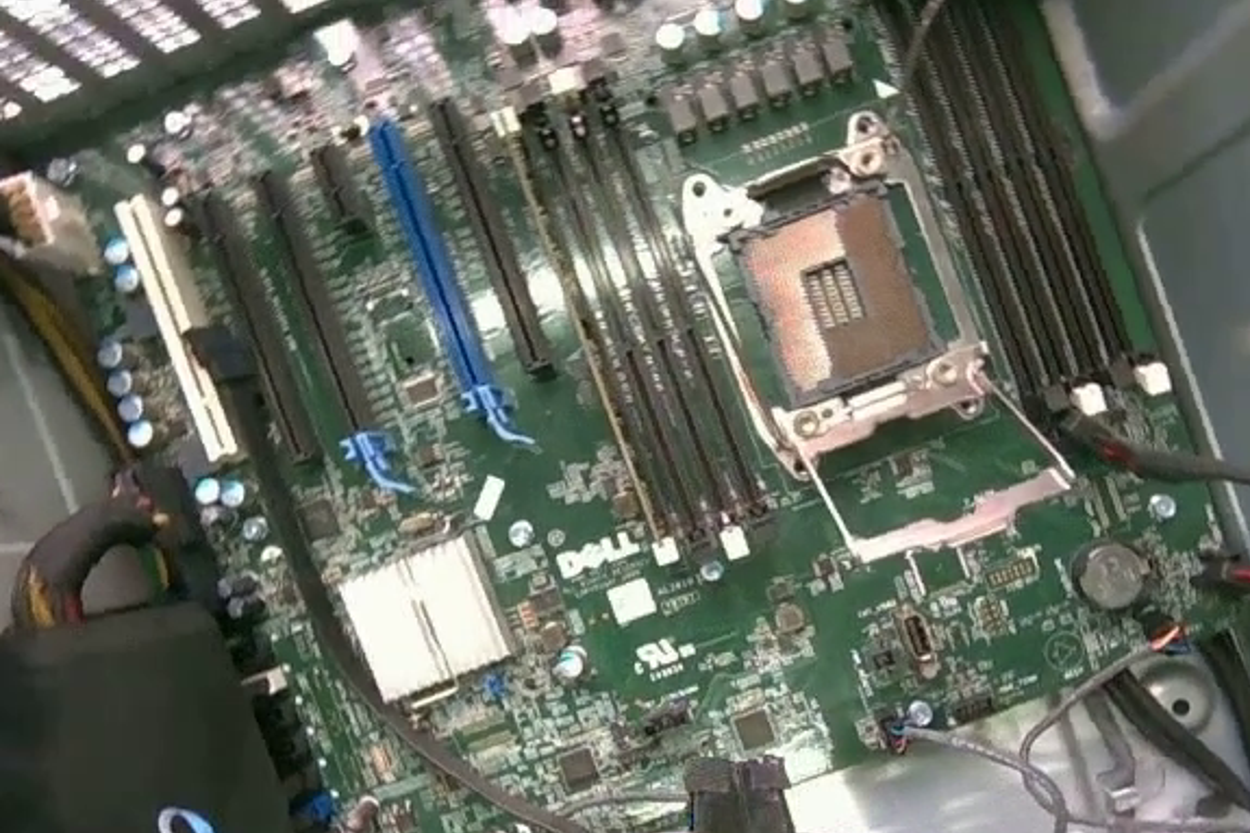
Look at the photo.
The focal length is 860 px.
<question>Locate the green motherboard with one point. If something is missing from the image, reply "skip".</question>
<answer>(655, 490)</answer>
<question>Find the open silver processor socket and give the pixel. If something is missing from the image, reply "skip".</question>
<answer>(840, 296)</answer>
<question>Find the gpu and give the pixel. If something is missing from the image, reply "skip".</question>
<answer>skip</answer>
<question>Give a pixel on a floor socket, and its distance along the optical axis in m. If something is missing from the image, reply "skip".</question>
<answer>skip</answer>
